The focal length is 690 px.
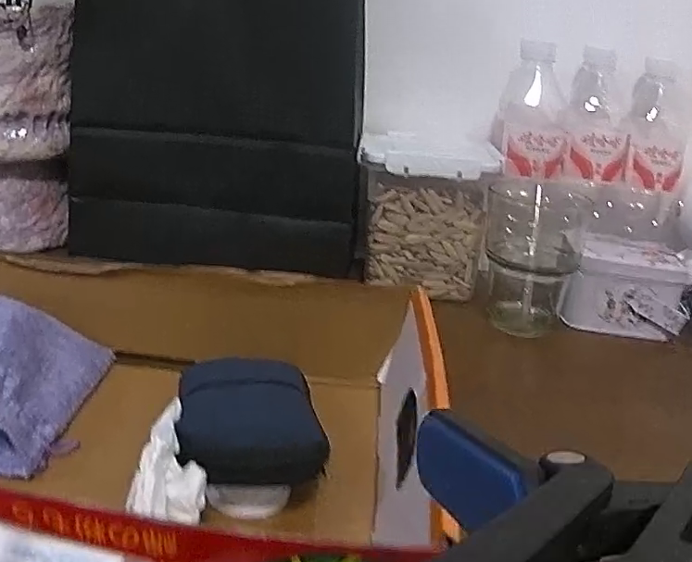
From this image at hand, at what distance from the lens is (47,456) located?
1.086ft

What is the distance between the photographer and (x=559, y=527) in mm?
77

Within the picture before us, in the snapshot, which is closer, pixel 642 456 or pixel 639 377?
pixel 642 456

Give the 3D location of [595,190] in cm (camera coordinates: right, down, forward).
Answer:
(23.0, -7.8, 59.8)

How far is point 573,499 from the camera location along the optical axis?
84mm

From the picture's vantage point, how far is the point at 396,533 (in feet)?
0.889

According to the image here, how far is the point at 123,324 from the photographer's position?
17.14 inches

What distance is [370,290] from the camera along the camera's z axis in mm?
420

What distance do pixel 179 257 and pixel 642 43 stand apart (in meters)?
0.489

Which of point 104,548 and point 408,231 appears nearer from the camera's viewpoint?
point 104,548

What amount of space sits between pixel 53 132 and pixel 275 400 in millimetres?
396

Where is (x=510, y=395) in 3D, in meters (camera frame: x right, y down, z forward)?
(0.112, 0.076, 0.450)

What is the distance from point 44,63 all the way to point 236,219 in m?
0.231

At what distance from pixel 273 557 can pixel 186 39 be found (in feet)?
1.494

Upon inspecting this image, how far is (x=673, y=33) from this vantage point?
1.950 feet

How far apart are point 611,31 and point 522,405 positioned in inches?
15.02

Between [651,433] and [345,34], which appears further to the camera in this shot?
[345,34]

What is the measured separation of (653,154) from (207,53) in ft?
1.356

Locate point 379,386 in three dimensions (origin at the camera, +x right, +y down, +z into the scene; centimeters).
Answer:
(2.2, 6.7, 44.2)

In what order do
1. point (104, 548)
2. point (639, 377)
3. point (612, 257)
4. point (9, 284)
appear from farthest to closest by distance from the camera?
point (612, 257)
point (639, 377)
point (9, 284)
point (104, 548)

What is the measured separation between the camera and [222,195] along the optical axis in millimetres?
577

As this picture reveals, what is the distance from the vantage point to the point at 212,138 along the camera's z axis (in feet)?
1.850

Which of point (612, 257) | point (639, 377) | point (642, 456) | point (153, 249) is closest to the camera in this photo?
point (642, 456)
